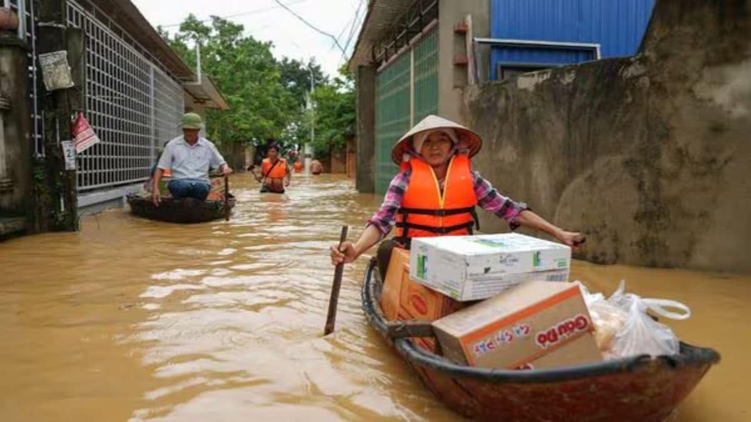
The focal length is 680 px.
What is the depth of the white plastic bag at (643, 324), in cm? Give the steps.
Opposite edges: (611, 304), (686, 305)
Real size ~ 28.6 cm
Size in the image = sqrt((686 - 611)**2 + (305 - 304)**2) = 75 px
Depth = focal length * real size / size in the image = 680 * 28.6 / 75 = 259.3 cm
